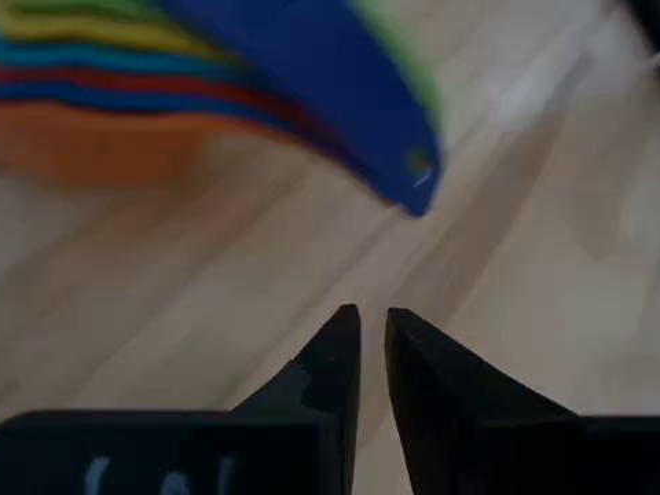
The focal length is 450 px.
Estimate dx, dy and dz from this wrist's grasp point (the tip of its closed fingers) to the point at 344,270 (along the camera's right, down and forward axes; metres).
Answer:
(-0.006, -0.011, 0.063)

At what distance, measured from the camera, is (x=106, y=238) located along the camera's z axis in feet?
0.44

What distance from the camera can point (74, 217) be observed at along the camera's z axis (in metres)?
0.13

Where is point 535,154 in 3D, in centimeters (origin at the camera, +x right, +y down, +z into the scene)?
(12.1, -5.4, 25.8)

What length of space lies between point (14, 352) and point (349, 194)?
12.2 cm

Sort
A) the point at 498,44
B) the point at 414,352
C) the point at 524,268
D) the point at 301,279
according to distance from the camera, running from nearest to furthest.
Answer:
the point at 414,352 → the point at 301,279 → the point at 524,268 → the point at 498,44

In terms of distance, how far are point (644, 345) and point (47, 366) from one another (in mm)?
308

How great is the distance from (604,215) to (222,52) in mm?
278

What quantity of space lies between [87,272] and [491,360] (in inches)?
6.51

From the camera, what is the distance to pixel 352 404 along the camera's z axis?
0.245 feet

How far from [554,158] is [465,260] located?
0.368ft

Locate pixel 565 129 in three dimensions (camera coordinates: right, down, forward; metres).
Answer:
(0.152, -0.075, 0.282)

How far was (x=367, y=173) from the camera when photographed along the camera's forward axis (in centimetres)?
10.9

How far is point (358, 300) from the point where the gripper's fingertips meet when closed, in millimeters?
63

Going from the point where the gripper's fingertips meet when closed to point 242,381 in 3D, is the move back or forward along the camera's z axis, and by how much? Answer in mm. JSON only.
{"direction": "forward", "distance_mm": 33}

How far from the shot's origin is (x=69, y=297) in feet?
0.41

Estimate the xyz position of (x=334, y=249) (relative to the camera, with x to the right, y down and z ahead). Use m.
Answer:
(0.002, 0.001, 0.172)

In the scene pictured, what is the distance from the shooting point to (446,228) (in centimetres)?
20.6

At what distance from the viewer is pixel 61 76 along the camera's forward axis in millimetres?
78

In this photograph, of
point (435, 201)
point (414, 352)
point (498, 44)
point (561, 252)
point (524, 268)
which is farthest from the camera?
point (498, 44)

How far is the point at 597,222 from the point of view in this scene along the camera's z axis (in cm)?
27.4

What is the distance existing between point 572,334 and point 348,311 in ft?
0.61

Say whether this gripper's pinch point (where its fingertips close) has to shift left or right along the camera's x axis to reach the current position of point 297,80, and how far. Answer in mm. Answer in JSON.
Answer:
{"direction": "left", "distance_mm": 19}

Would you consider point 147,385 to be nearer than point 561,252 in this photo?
Yes

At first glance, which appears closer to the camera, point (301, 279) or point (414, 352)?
point (414, 352)

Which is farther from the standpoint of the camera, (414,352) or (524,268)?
(524,268)

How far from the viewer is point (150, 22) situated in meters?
0.08
